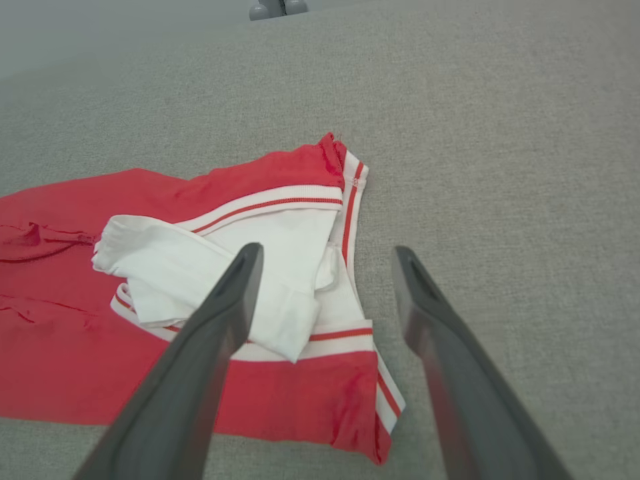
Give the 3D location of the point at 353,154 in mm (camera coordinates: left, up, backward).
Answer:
(-24, 61, -230)

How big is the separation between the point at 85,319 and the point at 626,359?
312 mm

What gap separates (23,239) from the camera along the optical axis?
231 mm

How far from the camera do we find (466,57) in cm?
25.7

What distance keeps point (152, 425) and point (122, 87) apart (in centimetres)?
36.6

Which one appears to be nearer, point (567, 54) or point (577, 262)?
point (577, 262)

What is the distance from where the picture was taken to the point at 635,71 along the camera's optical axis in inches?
8.88

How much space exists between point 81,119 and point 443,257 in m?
0.348

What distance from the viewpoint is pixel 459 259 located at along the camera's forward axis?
188 millimetres

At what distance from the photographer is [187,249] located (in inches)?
7.55

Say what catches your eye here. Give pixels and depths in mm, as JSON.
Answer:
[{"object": "garment", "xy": [40, 313], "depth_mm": 214}, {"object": "bunched white sleeve", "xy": [186, 267], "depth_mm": 188}]

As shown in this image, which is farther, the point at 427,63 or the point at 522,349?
the point at 427,63

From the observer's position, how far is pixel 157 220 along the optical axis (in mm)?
197

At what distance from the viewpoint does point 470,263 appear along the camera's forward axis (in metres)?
0.186

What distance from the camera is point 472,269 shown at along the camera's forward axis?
0.606 feet

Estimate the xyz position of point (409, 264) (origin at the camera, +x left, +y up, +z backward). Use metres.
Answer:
(-0.026, -0.007, -0.094)

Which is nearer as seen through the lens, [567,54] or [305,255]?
[305,255]

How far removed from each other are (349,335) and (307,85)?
0.208 m
